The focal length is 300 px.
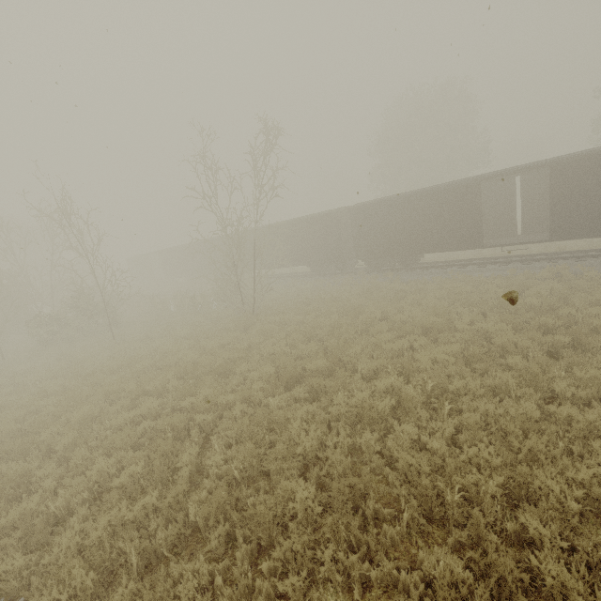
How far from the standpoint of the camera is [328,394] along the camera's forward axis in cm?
742

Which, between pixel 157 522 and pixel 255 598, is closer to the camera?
pixel 255 598

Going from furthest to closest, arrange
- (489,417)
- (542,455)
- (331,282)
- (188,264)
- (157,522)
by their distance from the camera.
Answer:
1. (188,264)
2. (331,282)
3. (489,417)
4. (157,522)
5. (542,455)

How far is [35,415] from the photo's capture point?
32.0 ft

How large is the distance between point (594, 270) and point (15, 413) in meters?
22.3

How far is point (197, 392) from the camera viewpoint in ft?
28.7

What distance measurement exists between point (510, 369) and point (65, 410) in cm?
1292

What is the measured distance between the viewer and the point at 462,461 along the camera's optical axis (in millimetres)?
4945

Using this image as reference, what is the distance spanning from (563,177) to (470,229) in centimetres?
423

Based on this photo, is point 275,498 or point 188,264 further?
point 188,264

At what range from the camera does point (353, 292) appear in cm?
1797

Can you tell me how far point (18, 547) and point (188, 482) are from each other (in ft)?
8.60

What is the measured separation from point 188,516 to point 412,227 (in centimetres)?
1789

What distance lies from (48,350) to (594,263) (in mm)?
27872

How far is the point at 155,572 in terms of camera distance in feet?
14.4

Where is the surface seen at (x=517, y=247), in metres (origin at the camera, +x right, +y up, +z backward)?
(16.13, 3.94, -22.30)

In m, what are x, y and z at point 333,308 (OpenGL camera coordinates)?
(1.65, -0.39, -14.86)

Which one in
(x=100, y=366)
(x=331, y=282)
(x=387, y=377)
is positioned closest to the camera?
(x=387, y=377)

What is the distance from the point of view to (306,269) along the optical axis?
32781 millimetres

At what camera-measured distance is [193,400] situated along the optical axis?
815 centimetres

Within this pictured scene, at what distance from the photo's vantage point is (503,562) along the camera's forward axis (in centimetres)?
352

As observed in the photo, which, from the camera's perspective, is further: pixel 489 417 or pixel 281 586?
pixel 489 417
